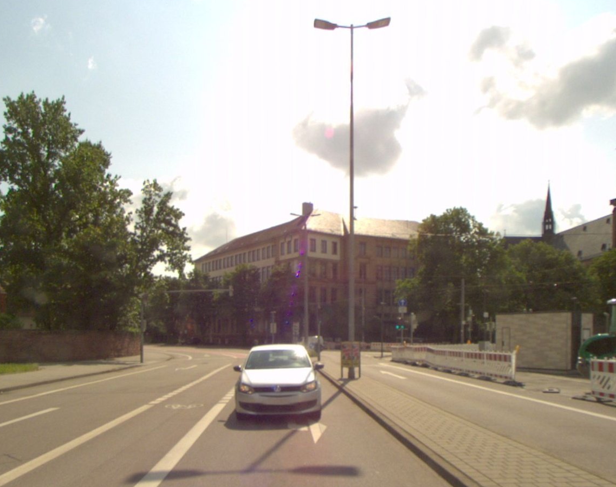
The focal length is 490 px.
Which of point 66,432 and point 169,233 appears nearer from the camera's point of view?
point 66,432

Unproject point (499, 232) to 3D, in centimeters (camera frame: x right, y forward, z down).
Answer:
(2698, 7327, -98)

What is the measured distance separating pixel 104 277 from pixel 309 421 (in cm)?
3047

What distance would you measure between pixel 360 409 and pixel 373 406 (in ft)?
1.31

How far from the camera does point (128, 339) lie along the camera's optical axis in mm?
42374

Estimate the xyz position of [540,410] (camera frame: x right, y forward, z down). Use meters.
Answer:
(5.42, 11.24, 3.88)

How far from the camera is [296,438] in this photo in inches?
307

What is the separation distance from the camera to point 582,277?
236 feet

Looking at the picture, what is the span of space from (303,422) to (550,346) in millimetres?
19057

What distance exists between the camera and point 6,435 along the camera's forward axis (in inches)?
330

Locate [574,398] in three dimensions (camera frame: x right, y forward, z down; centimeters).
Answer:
(752, 1371, 439)

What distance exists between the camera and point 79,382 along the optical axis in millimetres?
19959

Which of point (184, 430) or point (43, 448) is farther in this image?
point (184, 430)

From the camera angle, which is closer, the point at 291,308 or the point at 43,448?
the point at 43,448

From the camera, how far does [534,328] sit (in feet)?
81.8

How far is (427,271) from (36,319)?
54.3 metres

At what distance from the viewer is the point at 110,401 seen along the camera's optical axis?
13.4 m

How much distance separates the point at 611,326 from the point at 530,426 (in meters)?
7.14

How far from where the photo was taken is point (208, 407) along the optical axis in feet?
38.8

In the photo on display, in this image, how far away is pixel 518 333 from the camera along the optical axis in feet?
83.8

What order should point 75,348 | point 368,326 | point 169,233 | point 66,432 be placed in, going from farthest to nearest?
point 368,326
point 169,233
point 75,348
point 66,432

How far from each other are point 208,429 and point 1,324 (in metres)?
28.0

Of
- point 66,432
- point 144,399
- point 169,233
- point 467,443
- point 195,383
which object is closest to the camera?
point 467,443
